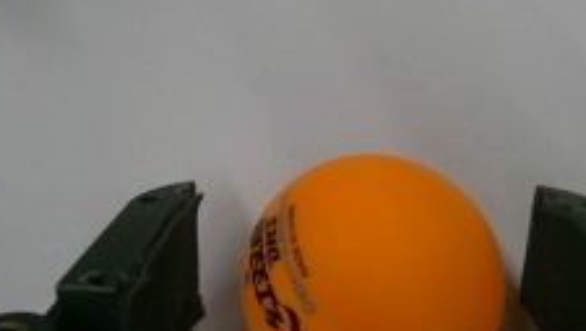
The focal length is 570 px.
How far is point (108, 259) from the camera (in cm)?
6.9
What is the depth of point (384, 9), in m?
0.142
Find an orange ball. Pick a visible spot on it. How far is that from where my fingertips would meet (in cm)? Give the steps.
Where the fingertips would meet: pixel (351, 212), depth ≈ 11.2 cm
Orange ball: pixel (373, 285), depth ≈ 7.2 cm
Forward = object depth − fingertip depth = 7.2 − 11.2 = -4.0 cm
Right of the fingertips ≈ 0.0 cm
Down from the fingertips ≈ 0.7 cm
Straight-line distance = √(forward² + right² + down²) = √((-4.0)² + 0.0² + 0.7²) = 4.1 cm
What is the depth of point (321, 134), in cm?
12.6
